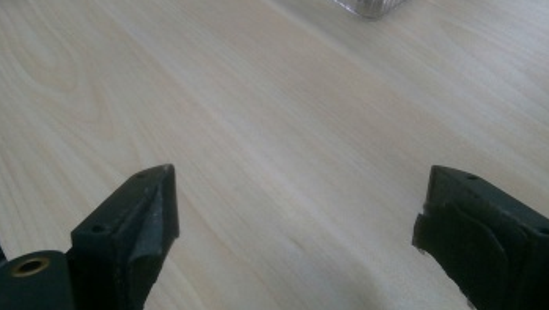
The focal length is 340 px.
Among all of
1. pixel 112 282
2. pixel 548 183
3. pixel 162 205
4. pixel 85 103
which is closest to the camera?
pixel 112 282

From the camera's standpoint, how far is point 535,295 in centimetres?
6.7

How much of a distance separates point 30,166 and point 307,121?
140 mm

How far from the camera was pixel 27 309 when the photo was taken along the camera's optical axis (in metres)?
0.051

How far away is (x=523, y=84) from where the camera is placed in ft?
0.603

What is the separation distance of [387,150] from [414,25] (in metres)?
0.092

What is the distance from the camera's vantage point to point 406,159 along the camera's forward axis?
16.2cm

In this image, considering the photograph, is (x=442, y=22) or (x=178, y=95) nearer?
(x=178, y=95)

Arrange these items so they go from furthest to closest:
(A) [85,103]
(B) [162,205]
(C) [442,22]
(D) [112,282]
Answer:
(C) [442,22] > (A) [85,103] > (B) [162,205] > (D) [112,282]

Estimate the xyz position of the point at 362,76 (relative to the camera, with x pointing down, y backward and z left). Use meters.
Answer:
(-0.043, -0.189, -0.048)

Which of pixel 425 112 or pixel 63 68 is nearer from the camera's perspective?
pixel 425 112

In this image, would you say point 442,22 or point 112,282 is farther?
point 442,22

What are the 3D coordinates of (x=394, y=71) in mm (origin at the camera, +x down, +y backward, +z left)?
(-46, -190, -66)

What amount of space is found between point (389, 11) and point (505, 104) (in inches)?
3.43

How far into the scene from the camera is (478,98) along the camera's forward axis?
7.08 inches

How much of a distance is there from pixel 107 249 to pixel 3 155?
15.3 cm

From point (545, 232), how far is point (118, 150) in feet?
0.550

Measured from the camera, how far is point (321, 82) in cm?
18.8

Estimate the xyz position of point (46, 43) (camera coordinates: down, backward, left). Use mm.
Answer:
(-70, -212, 143)

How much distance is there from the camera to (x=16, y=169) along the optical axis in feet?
0.546

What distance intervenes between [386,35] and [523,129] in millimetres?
88

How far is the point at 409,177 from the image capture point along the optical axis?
15.8 centimetres

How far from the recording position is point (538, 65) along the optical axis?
0.190m
